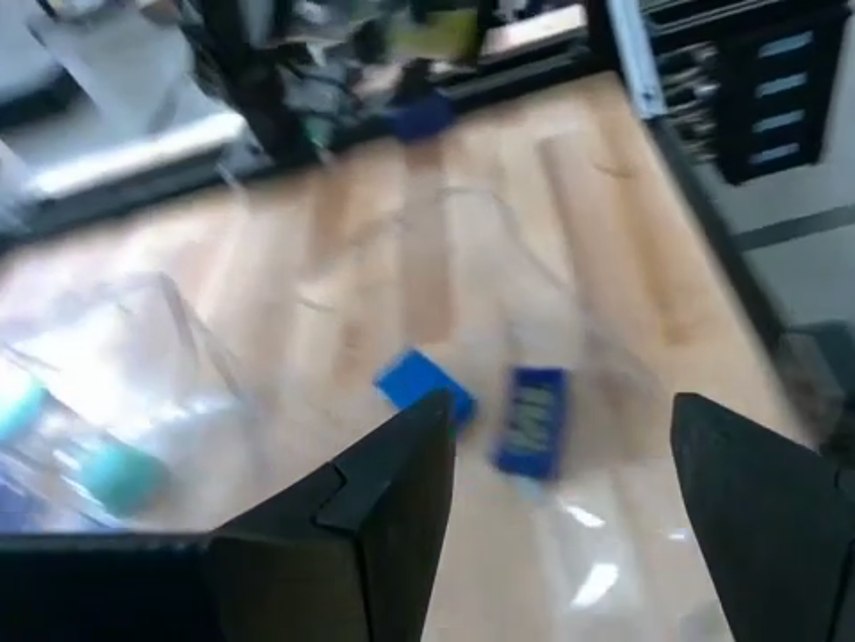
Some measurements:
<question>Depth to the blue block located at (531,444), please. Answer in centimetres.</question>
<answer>31.5 cm</answer>
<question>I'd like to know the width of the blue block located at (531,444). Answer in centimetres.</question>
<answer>3.2 cm</answer>
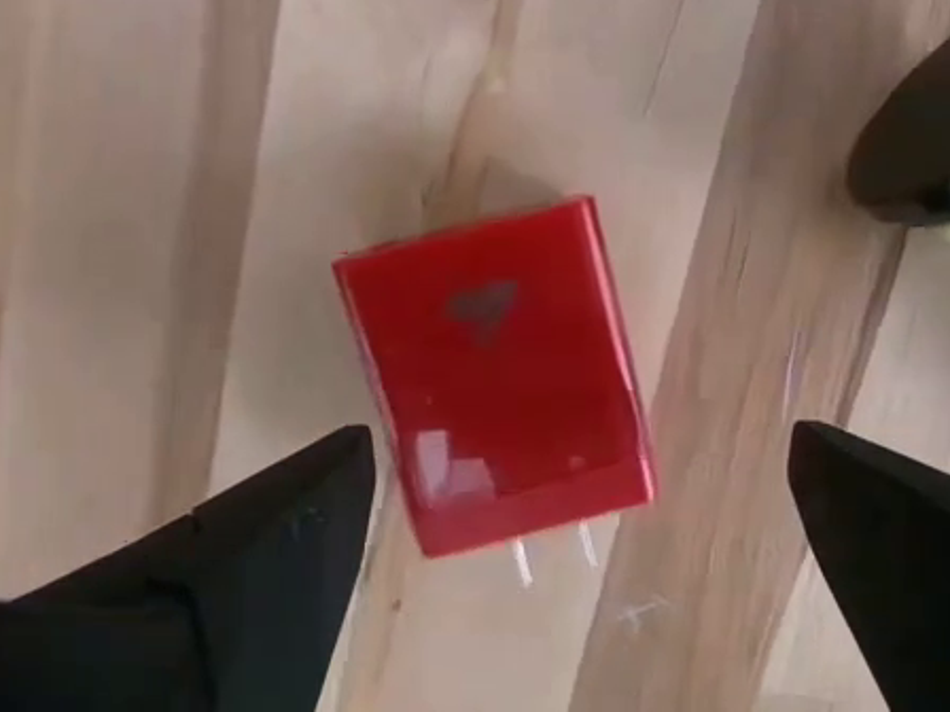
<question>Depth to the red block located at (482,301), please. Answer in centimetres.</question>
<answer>10.8 cm</answer>
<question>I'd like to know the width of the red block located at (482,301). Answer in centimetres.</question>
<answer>4.1 cm</answer>
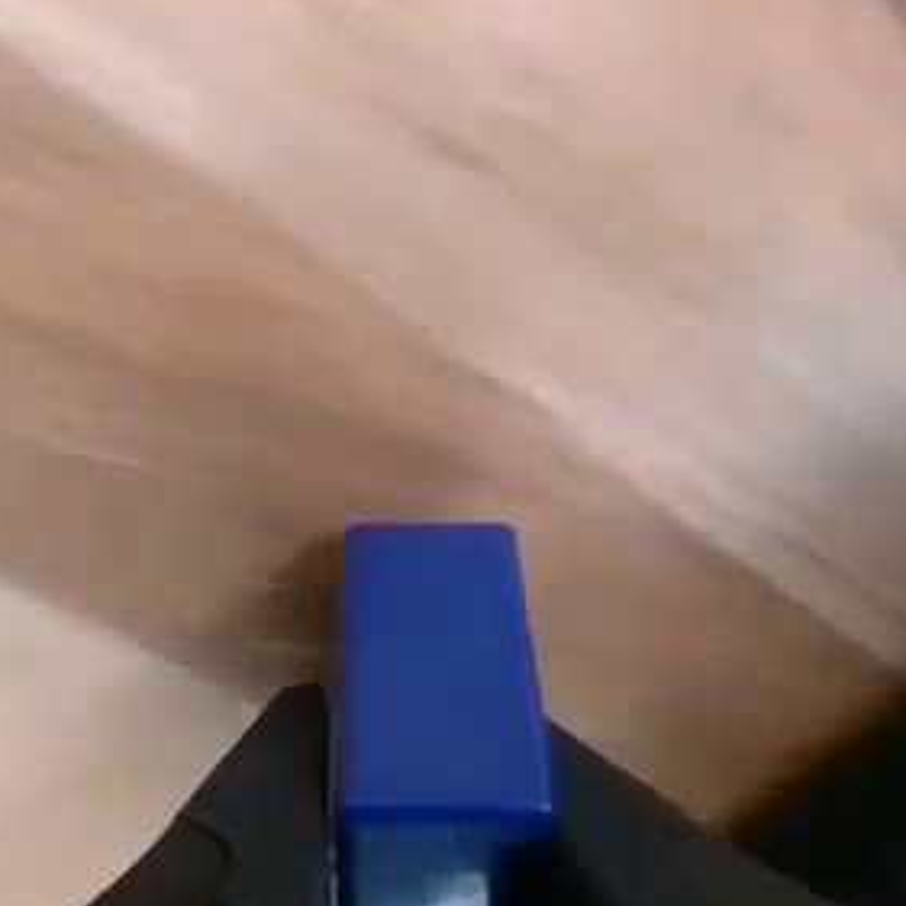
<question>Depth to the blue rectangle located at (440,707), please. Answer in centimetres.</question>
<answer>7.6 cm</answer>
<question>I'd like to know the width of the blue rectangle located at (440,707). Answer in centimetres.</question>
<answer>1.5 cm</answer>
